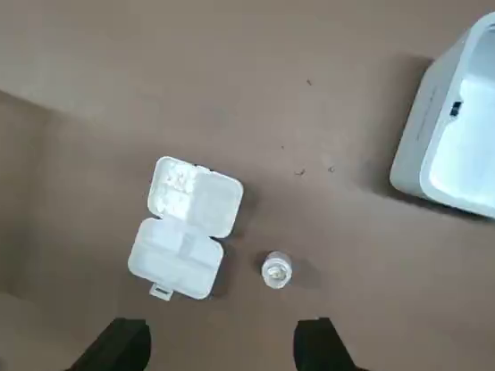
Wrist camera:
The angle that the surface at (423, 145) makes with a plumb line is 2°.
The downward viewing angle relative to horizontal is 82°.
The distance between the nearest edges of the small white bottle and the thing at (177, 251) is 5.1 centimetres.
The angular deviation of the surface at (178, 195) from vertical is 83°.
